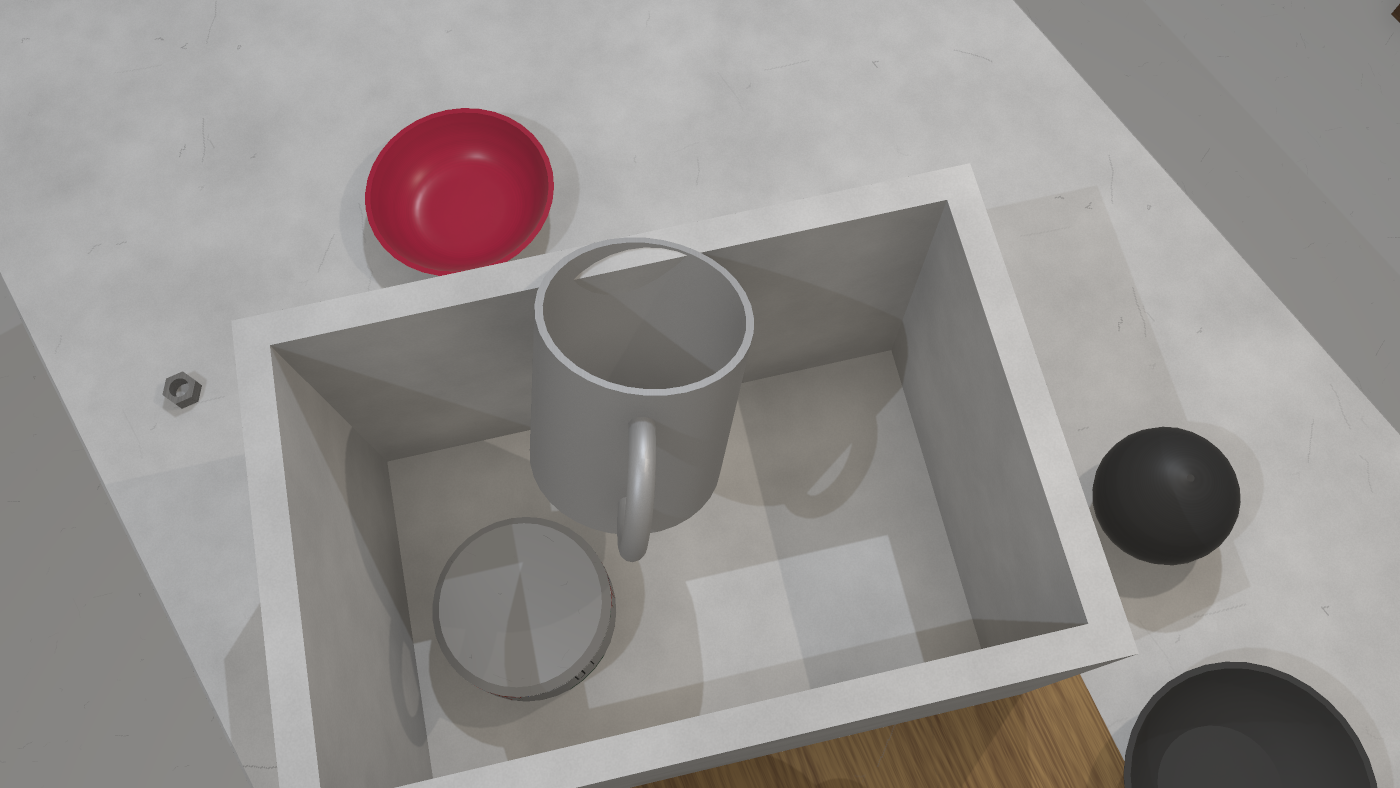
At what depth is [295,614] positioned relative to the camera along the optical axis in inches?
16.56

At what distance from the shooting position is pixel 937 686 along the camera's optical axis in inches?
16.06

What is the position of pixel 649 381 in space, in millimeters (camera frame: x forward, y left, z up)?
(524, 23, 6)

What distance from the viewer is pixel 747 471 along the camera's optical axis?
607 millimetres

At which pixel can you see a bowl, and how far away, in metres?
[459,191], 0.663 metres

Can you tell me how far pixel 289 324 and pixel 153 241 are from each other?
10.19 inches

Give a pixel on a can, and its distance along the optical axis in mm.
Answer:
(524, 609), 551 mm

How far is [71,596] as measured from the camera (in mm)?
1497

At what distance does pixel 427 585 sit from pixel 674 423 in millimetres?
225

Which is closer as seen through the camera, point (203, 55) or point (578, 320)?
point (578, 320)

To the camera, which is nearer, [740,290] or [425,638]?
[740,290]

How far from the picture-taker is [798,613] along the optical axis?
1.912 ft

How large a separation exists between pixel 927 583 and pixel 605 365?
0.662 ft

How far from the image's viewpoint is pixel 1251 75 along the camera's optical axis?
1.71 metres

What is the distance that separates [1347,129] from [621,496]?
1.61 meters

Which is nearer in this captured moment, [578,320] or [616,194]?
[578,320]

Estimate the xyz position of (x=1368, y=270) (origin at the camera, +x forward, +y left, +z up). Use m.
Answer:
(1.607, -0.916, 0.169)

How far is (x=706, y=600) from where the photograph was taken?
58.6cm

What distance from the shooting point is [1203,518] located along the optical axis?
1.758ft
